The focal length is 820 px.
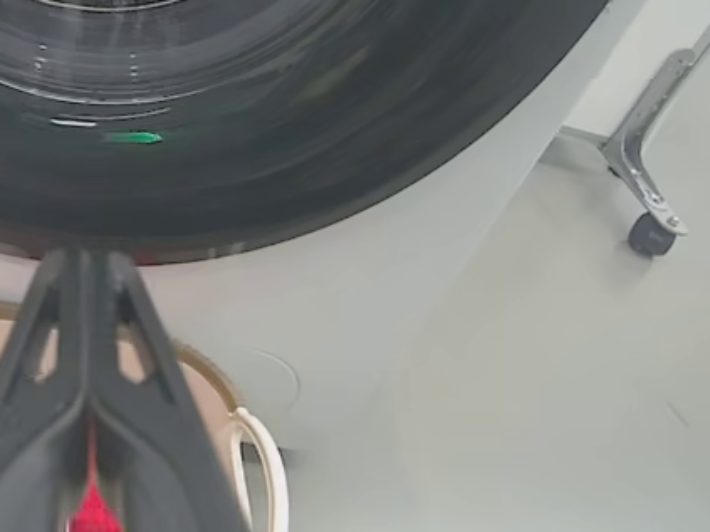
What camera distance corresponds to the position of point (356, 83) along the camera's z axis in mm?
428

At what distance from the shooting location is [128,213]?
1.445ft

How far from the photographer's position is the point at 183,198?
0.446 metres

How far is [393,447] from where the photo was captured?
0.845 m

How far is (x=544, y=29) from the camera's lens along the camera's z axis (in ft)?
1.362

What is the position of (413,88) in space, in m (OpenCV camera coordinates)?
(0.028, -0.088, 0.429)

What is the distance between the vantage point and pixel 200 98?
423mm

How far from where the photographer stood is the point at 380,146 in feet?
1.451

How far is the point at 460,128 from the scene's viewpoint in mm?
438

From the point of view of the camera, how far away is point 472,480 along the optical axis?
88.5 cm
